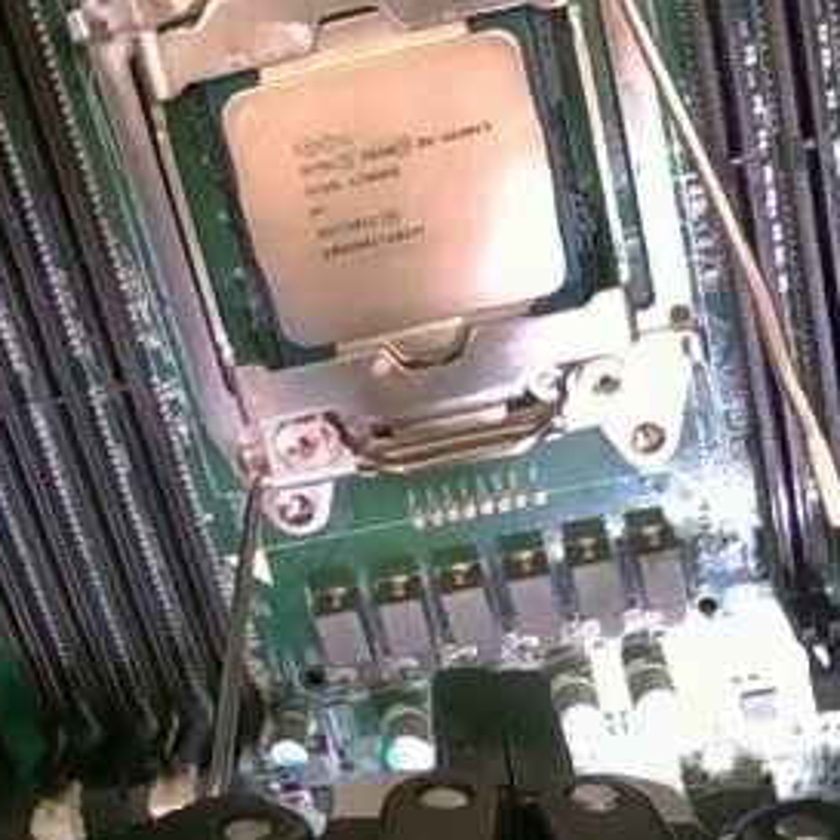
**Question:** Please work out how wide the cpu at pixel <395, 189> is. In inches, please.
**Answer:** 1.7 inches

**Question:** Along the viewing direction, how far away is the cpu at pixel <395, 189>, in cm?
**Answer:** 17.0 centimetres

